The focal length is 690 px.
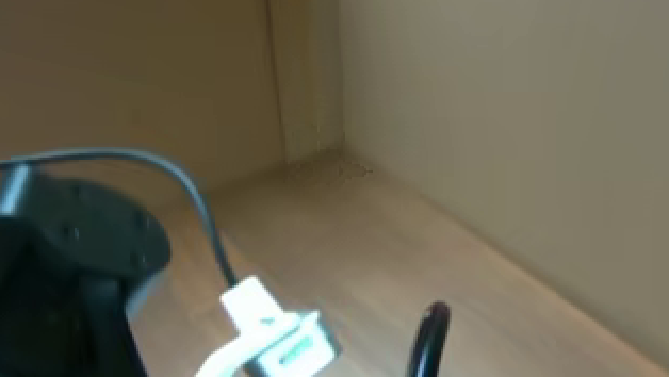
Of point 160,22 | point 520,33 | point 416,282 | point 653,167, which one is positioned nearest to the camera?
point 653,167

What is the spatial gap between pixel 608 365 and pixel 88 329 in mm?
626

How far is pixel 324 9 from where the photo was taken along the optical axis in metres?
1.05

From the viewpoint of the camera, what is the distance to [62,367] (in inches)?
11.16

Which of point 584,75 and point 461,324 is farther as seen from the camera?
point 461,324

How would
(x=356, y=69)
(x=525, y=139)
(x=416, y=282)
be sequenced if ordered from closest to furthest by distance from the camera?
(x=525, y=139) → (x=416, y=282) → (x=356, y=69)

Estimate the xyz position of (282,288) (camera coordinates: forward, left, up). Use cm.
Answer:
(89.6, 6.3, -12.8)

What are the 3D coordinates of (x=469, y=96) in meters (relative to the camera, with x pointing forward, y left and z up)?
(0.865, -0.174, 0.116)

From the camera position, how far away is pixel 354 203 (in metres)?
1.04

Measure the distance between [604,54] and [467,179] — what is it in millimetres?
307

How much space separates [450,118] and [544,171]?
168 mm

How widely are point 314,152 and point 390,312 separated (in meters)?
0.41

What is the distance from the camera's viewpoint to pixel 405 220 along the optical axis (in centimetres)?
99.7

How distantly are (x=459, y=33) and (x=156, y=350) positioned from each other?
0.52m

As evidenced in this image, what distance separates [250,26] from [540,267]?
1.732ft

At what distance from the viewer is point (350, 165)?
1142 millimetres

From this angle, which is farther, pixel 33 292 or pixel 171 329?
pixel 171 329

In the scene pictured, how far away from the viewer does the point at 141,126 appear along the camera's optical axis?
39.63 inches

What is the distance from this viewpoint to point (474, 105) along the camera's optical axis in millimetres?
862

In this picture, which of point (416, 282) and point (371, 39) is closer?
point (416, 282)

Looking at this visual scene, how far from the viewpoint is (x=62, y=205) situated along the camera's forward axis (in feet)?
0.91

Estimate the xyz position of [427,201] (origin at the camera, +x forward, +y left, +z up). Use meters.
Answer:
(1.034, -0.143, -0.019)

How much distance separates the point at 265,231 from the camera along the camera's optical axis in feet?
3.29
